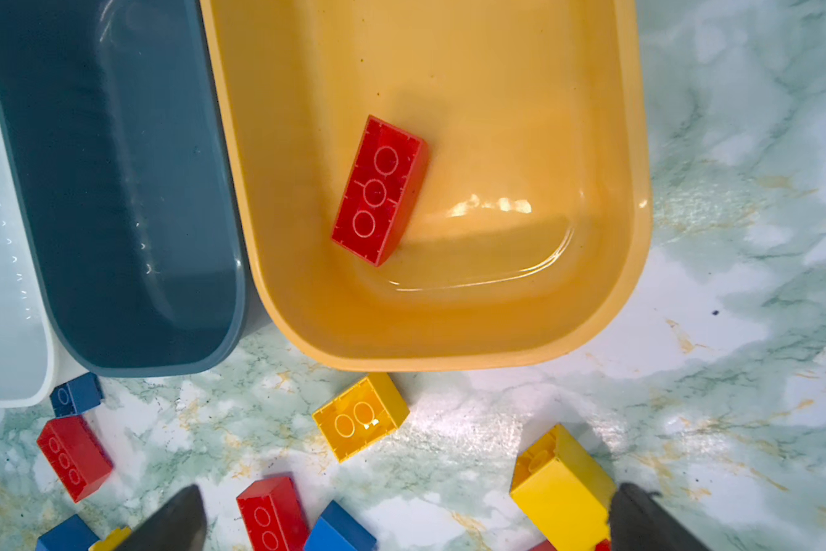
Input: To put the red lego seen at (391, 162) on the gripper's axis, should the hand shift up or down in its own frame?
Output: Move the gripper up.
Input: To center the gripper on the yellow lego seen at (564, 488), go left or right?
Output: Right, I think.
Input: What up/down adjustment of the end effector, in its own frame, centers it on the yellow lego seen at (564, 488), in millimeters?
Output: Go 80 mm down.
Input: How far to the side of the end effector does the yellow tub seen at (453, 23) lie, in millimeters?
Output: Close to 27 mm to the right.
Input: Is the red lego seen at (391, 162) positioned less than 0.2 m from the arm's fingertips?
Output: Yes.
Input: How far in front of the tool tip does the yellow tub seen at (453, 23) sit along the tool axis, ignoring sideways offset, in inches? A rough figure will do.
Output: Around 7 in to go.
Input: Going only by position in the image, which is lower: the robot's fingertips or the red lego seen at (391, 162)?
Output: In the image, the robot's fingertips appear lower than the red lego seen at (391, 162).
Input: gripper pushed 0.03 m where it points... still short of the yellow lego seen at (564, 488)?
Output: Yes.
